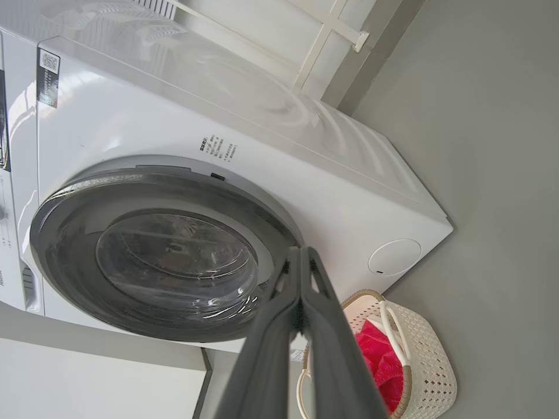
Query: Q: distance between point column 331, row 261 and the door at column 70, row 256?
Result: approx. 0.462m
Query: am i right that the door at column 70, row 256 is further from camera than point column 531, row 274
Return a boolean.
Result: true
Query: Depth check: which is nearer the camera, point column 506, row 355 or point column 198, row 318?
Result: point column 506, row 355
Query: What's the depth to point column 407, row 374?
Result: approx. 0.375m
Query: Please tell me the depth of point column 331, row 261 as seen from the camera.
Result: approx. 0.560m
